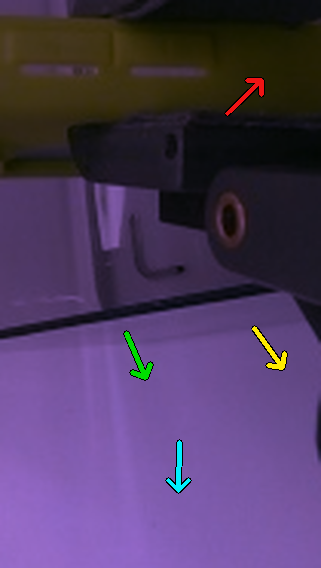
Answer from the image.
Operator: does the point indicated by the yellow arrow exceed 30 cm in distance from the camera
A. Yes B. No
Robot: B
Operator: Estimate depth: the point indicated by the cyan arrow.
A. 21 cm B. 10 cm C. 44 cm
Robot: A
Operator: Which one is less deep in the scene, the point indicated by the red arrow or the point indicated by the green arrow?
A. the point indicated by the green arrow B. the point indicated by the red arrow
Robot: B
